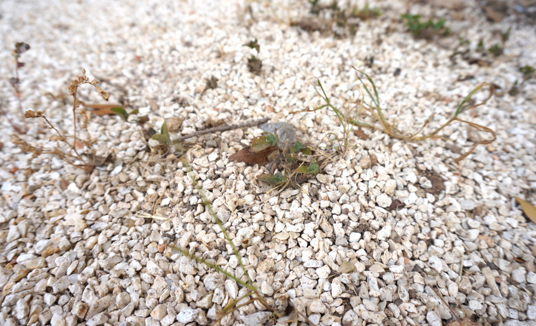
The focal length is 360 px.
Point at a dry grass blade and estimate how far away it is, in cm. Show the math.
Position in the image: (479, 143)
Edge pixels: (457, 163), (486, 127)
Apparent size = √((486 − 457)² + (163 − 127)²) = 46 px
Physical size ≈ 4.7 cm
Depth = focal length × physical size / apparent size = 360 × 4.7 / 46 = 36.8 cm
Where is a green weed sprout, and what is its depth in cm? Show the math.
Position in the image: (209, 207)
Edge pixels: (162, 124), (275, 314)
Apparent size = √((275 − 162)² + (314 − 124)²) = 221 px
Physical size ≈ 17.4 cm
Depth = focal length × physical size / apparent size = 360 × 17.4 / 221 = 28.3 cm
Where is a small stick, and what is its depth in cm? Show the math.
Position in the image: (224, 128)
Edge pixels: (177, 138), (268, 119)
Apparent size = √((268 − 177)² + (138 − 119)²) = 93 px
Physical size ≈ 9.5 cm
Depth = focal length × physical size / apparent size = 360 × 9.5 / 93 = 36.8 cm
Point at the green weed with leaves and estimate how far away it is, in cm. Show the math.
Position in the image: (415, 136)
Edge pixels: (360, 110), (494, 132)
Apparent size = √((494 − 360)² + (132 − 110)²) = 136 px
Physical size ≈ 14.2 cm
Depth = focal length × physical size / apparent size = 360 × 14.2 / 136 = 37.6 cm
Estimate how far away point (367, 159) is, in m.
0.345
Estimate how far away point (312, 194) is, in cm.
32.1
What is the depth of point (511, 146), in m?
0.386
